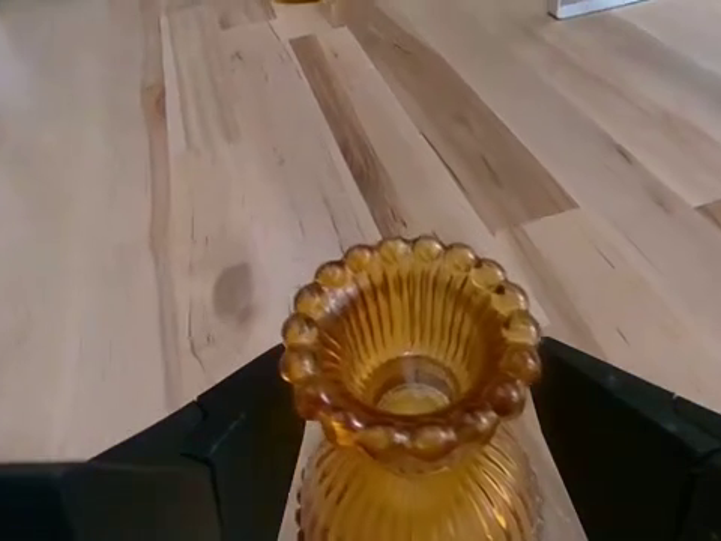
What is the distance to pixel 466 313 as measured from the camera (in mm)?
86

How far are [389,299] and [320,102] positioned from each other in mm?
233

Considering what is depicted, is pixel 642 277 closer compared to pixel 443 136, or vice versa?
pixel 642 277

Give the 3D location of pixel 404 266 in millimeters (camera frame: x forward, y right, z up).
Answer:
(87, 8, 1)

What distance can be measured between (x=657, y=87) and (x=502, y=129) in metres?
0.096

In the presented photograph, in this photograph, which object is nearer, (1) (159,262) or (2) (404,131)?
(1) (159,262)

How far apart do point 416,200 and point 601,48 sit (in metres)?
0.184

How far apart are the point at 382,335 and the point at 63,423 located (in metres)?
0.138

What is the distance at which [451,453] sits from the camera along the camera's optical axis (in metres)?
0.071

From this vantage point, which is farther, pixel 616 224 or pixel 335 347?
pixel 616 224

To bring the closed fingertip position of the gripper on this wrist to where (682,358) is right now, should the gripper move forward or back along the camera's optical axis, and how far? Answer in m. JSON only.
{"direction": "forward", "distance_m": 0.048}

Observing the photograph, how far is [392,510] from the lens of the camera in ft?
0.302

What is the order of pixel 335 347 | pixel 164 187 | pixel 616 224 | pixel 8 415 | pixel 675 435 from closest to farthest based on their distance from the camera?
pixel 675 435 → pixel 335 347 → pixel 8 415 → pixel 616 224 → pixel 164 187

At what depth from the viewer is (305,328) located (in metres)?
0.080

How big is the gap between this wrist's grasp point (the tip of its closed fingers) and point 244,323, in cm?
10.1

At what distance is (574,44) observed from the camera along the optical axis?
309 mm

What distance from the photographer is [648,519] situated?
0.066 metres

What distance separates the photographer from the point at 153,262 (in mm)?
219

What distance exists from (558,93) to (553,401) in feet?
0.763

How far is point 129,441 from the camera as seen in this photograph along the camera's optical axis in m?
0.064

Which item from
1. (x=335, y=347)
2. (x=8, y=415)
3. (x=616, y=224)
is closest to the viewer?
(x=335, y=347)

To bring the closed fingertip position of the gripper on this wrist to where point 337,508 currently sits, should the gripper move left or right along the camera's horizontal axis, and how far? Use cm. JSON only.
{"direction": "left", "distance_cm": 2.1}

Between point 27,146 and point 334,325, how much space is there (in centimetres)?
29.9

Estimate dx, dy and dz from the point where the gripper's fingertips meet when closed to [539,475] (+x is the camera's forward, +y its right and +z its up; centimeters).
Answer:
(3.0, 3.6, -4.1)

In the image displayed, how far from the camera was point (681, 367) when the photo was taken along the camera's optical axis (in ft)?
0.507

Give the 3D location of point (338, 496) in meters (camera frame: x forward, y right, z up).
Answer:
(0.098, -0.004, -0.045)

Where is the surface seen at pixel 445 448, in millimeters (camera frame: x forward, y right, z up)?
(70, 12, -26)
